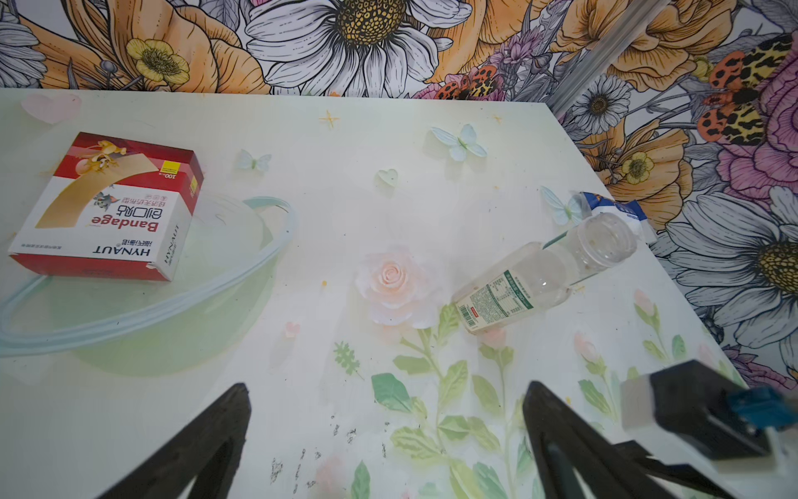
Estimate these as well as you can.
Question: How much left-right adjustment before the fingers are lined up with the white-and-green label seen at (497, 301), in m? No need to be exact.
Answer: right by 0.12 meters

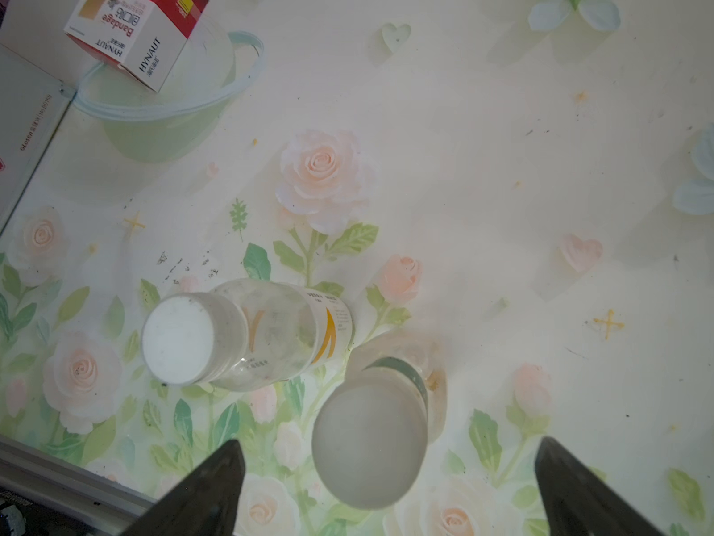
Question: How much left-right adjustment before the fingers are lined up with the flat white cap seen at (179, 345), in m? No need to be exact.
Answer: left by 0.10 meters

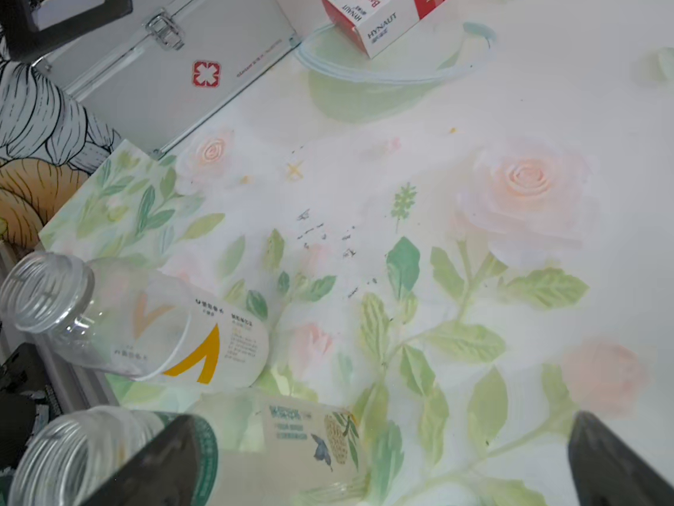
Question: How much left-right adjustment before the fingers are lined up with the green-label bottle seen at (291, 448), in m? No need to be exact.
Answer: left by 0.05 meters

